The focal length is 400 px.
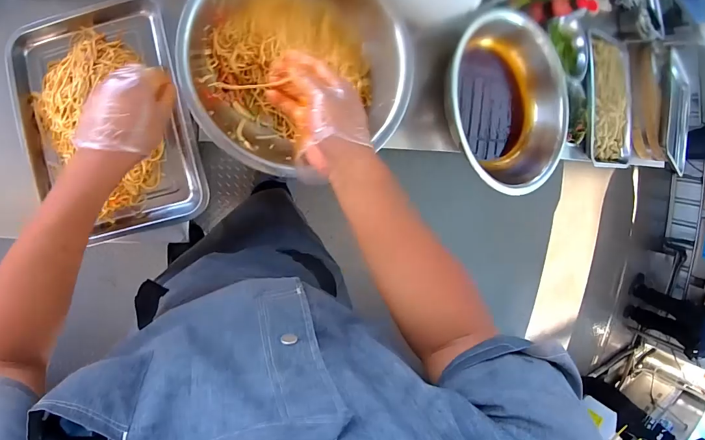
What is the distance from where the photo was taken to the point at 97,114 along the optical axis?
0.329m

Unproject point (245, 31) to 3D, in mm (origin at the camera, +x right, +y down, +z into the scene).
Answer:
(-157, -292, 555)

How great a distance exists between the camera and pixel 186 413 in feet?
0.801

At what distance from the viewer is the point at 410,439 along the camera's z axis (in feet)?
0.764

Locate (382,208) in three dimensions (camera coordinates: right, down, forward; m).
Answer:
(0.031, -0.011, 0.410)

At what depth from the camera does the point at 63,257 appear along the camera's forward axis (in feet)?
0.946

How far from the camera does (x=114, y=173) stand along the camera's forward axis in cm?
33.5

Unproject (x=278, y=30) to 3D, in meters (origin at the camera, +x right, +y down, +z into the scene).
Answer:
(-0.106, -0.293, 0.565)

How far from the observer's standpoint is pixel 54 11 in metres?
0.474

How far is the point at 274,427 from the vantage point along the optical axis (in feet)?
0.722

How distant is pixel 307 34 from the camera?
0.587 meters

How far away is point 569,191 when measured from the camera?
2223 mm
